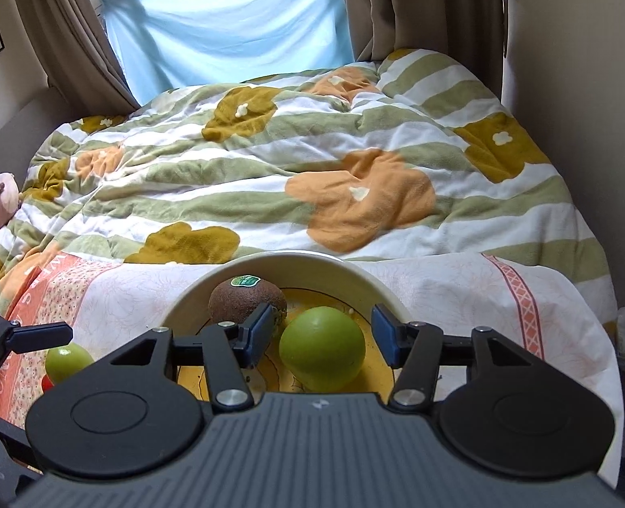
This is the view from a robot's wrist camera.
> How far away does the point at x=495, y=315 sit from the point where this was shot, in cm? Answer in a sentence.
The distance between the lens and the point at x=495, y=315 is 19.6 cm.
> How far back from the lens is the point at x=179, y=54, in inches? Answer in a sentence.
The point at x=179, y=54 appears at a camera distance of 43.5 in.
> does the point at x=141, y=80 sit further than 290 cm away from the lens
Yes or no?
no
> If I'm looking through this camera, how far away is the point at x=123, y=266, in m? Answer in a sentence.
The range from the camera to the point at x=123, y=266 is 0.341 m.
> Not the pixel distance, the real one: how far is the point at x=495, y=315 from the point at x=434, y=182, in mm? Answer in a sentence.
From the point at x=495, y=315 to the point at x=434, y=182 it is 380 mm.
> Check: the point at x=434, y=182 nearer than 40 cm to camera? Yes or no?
no
